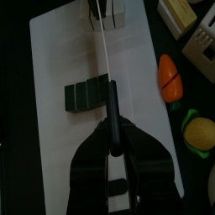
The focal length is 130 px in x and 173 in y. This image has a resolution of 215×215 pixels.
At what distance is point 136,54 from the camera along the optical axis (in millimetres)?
276

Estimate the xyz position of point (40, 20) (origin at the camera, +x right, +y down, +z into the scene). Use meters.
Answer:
(-0.167, -0.161, 0.324)

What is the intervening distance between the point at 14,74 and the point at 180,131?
0.389 m

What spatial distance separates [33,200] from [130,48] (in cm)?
32.2

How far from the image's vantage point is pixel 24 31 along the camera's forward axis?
13.09 inches

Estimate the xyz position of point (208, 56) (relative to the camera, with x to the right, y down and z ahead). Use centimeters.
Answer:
(16.7, -6.3, 21.6)

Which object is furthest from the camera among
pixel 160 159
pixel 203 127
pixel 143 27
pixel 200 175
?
pixel 143 27

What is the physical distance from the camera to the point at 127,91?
0.888 ft

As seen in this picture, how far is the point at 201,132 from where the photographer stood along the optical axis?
18.8 cm

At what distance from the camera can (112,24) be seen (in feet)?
0.892

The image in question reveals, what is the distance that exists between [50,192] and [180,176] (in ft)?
0.855

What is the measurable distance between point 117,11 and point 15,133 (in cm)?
30.4

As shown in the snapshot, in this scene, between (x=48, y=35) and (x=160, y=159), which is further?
(x=48, y=35)

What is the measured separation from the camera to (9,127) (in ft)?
1.022

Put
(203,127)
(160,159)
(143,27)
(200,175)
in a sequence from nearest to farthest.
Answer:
(160,159)
(203,127)
(200,175)
(143,27)

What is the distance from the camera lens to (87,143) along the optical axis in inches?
3.57

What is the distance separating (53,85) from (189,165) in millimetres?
305

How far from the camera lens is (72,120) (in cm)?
28.5

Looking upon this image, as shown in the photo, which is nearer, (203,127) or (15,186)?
(203,127)

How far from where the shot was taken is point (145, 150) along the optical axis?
8.1 cm

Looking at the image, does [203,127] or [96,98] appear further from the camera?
[96,98]

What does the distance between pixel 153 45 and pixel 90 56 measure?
0.444ft

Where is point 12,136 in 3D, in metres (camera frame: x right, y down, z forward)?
(-0.224, 0.052, 0.307)
